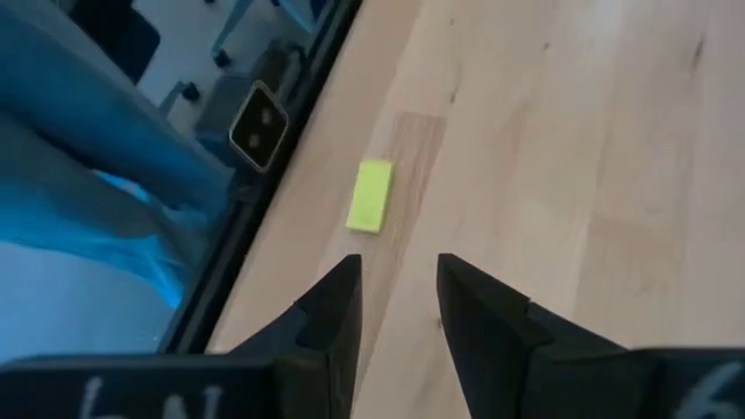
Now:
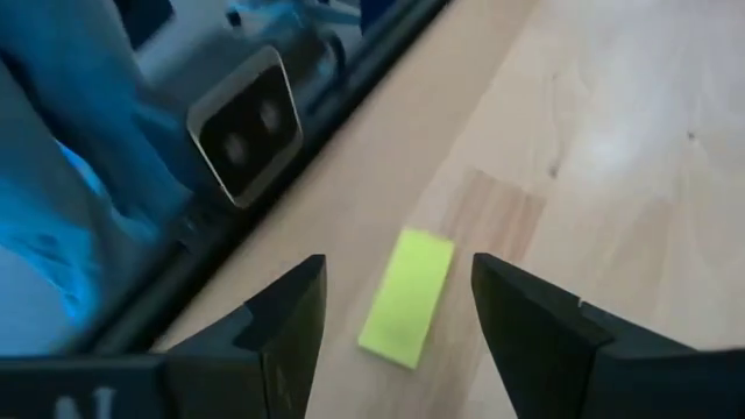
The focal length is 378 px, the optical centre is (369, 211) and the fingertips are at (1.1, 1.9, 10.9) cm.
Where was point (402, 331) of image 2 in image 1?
[369, 216]
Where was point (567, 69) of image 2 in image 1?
[460, 15]
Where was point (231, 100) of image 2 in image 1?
[241, 116]
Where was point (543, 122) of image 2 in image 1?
[444, 63]
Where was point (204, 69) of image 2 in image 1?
[225, 105]
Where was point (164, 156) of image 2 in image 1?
[219, 155]
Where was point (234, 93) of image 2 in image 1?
[242, 112]
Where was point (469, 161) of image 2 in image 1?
[398, 106]
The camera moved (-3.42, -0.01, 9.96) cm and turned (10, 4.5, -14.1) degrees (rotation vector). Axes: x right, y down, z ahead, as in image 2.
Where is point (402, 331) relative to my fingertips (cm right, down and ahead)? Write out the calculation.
Match in image 1: (369, 216)
Lens distortion: small
Without the rotation = (369, 216) rotated by (-10, -4.5, 14.1) degrees = (330, 278)
Shift in x = 330 - 402 = -72 px
Pixels from centre = 330 - 369 = -39 px
Depth = (focal length × move right - pixels from centre × move ahead) / shift = (378 × (-3.42) - (-39) × 9.96) / (-72) = (-1292.76 - (-388.44)) / (-72) = -904.32 / (-72) = 12.6 cm
Right of the camera = (x - centre x) × depth / focal length = (402 - 369) × 12.6 / 378 = 1.1 cm
Down from the camera = (y - centre y) × depth / focal length = (331 - 211) × 12.6 / 378 = 4.0 cm
Offset = (right, down, depth) - fingertips = (1.1, 4.0, 12.6) - (1.1, 1.9, 10.9) = (0.0, 2.1, 1.7) cm
Between the fingers? no
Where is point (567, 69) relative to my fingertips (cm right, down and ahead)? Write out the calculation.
Match in image 1: (460, 15)
Lens distortion: small
Without the rotation = (460, 15) rotated by (-10, -4.5, 14.1) degrees = (458, 116)
Shift in x = 458 - 567 = -109 px
Pixels from centre = 458 - 369 = 89 px
Depth = (focal length × move right - pixels from centre × move ahead) / shift = (378 × (-3.42) - 89 × 9.96) / (-109) = (-1292.76 - 886.44) / (-109) = -2179.2 / (-109) = 20.0 cm
Right of the camera ≈ 10.6 cm
Down from the camera ≈ -7.6 cm
Offset = (right, down, depth) - fingertips = (10.6, -7.6, 20.0) - (1.1, 1.9, 10.9) = (9.5, -9.5, 9.1) cm
Between the fingers? no
